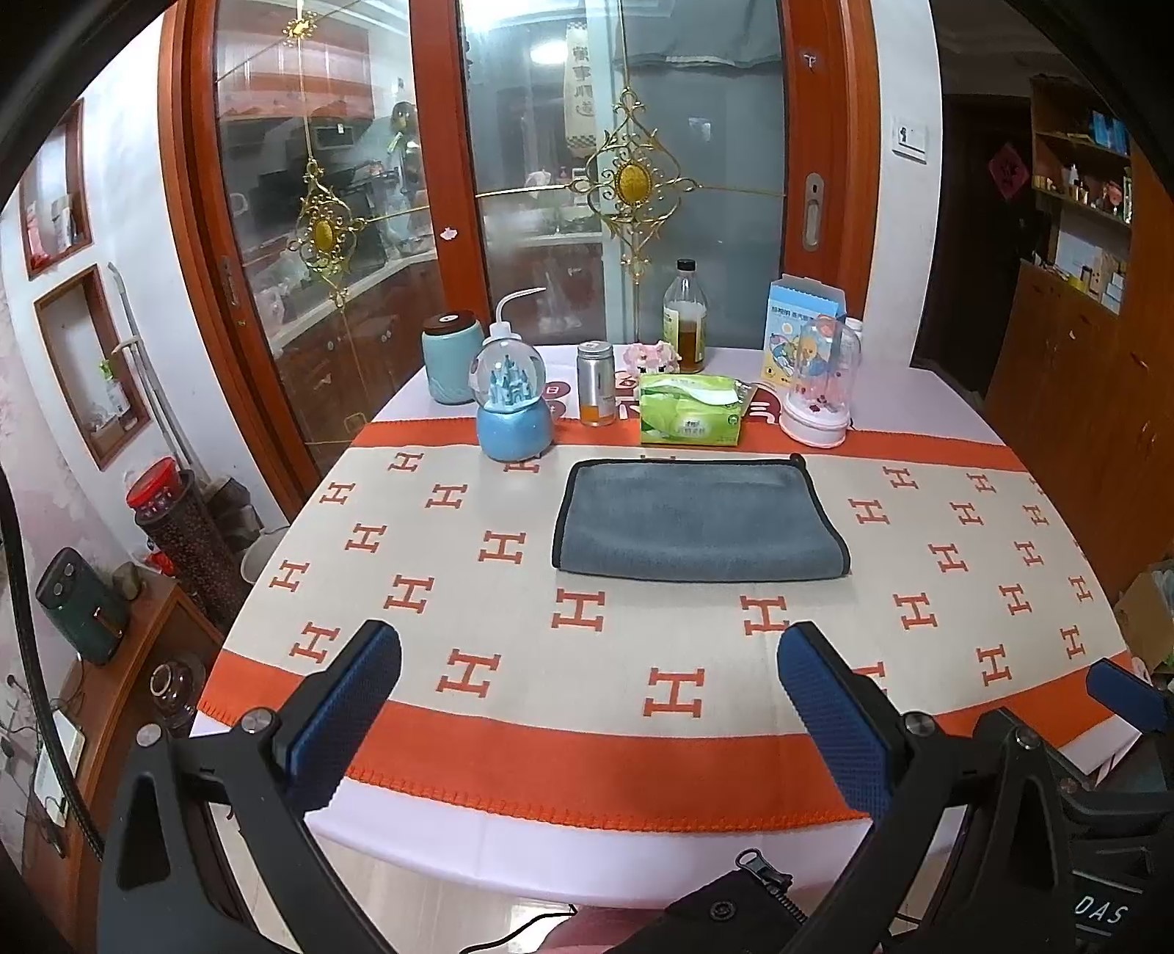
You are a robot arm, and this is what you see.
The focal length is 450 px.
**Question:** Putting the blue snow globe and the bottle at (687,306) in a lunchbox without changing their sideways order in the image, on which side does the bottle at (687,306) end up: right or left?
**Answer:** right

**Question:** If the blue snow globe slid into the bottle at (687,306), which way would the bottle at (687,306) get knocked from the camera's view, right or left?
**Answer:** right

